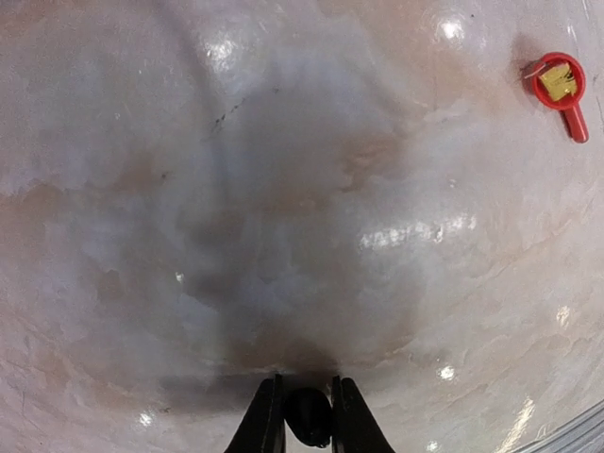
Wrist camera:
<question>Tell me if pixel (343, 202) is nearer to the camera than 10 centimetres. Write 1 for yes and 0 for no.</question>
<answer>1</answer>
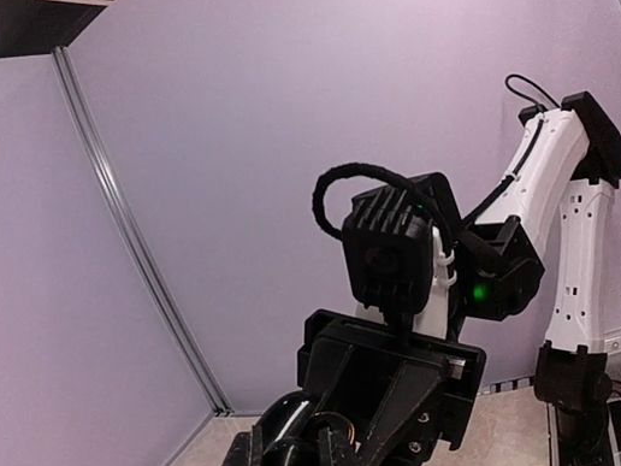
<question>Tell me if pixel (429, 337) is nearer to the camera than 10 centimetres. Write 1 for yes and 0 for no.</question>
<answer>0</answer>
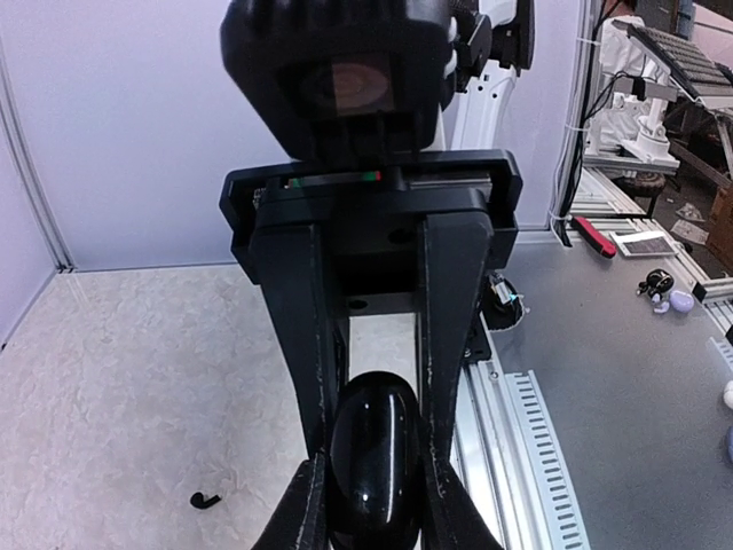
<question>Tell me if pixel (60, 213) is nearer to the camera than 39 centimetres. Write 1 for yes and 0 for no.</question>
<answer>0</answer>
